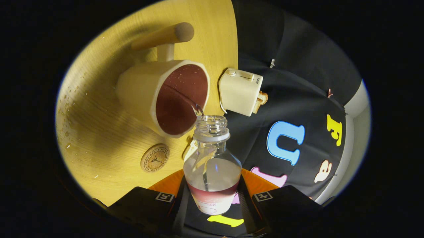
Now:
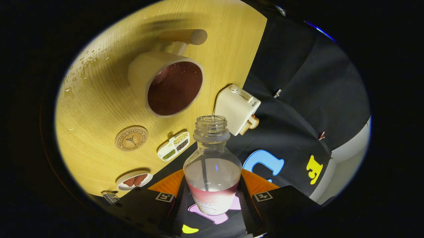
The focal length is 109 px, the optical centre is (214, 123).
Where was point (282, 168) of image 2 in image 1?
[304, 135]
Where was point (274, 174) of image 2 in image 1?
[299, 142]
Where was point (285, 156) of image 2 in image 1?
[303, 122]
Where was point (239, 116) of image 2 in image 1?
[247, 97]
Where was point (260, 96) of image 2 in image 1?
[257, 70]
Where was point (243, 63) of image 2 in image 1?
[228, 45]
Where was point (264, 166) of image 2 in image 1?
[287, 137]
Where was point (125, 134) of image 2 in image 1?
[147, 157]
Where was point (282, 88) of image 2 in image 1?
[274, 57]
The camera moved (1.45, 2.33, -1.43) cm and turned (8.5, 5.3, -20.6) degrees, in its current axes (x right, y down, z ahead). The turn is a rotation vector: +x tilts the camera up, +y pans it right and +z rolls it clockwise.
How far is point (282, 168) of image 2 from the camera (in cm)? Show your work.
Match in image 1: (304, 135)
Lens distortion: too large to triangulate
Depth ≈ 62.0 cm
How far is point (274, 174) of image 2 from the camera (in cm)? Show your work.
Match in image 1: (299, 142)
Lens distortion: too large to triangulate
Depth ≈ 59.8 cm
